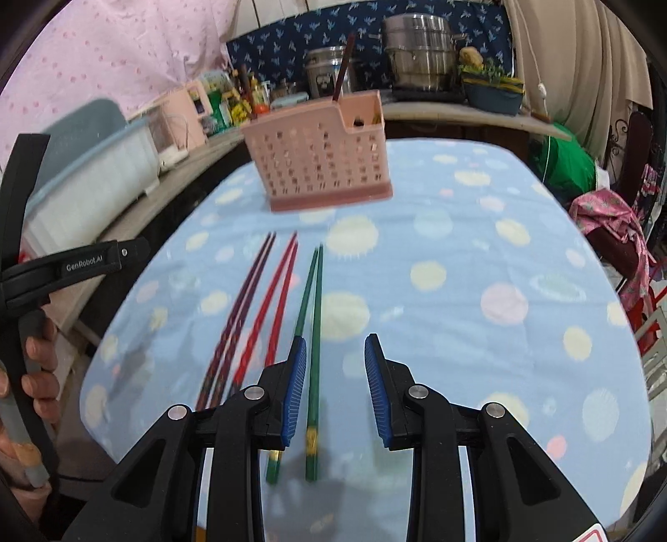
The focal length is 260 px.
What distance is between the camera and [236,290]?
27.7 centimetres

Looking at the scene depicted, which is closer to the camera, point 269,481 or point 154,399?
point 269,481

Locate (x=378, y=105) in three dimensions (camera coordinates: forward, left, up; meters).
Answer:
(0.285, -0.058, 0.233)

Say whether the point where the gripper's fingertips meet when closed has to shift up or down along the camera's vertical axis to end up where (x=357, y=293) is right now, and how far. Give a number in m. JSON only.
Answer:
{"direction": "up", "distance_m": 0.024}

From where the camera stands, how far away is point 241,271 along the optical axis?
0.298 m

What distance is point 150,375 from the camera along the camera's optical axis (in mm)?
215

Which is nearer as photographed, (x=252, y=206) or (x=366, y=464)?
(x=366, y=464)

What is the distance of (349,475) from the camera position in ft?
0.443

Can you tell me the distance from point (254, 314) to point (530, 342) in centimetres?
25.7

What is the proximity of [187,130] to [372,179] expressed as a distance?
0.720 meters

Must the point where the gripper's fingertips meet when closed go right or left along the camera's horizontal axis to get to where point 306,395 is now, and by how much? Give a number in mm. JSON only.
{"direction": "left", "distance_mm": 23}

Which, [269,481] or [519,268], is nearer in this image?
[269,481]

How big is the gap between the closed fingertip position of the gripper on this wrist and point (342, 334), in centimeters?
8.6

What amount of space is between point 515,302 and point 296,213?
11.78 inches

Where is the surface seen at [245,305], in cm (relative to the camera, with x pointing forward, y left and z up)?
(25.8, 9.3, -2.6)

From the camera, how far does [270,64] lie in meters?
0.979

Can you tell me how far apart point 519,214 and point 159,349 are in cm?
47.7

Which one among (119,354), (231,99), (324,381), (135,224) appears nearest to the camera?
(324,381)

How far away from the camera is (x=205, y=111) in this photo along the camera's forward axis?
65.9 cm

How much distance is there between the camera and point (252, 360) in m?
0.211

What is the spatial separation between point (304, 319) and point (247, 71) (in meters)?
1.475

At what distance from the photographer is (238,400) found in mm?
71

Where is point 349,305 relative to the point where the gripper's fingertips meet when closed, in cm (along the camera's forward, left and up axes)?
(10.4, -1.2, 1.3)

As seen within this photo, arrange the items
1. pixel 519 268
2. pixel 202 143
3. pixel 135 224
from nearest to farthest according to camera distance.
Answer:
pixel 519 268 → pixel 135 224 → pixel 202 143

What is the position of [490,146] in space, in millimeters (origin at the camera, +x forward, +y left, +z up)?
(453, -354, 303)

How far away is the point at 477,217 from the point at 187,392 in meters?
0.373

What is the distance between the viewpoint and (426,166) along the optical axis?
39.9 centimetres
